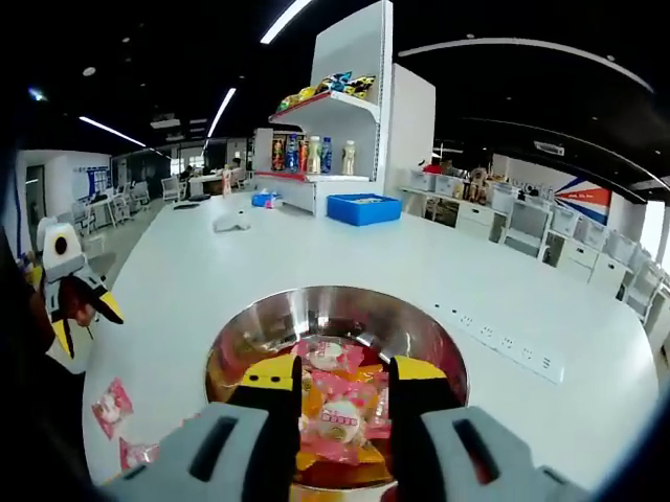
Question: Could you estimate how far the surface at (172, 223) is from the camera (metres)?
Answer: 0.758

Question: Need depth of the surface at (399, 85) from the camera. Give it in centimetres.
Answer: 222.6

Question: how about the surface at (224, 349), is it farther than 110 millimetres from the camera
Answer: yep

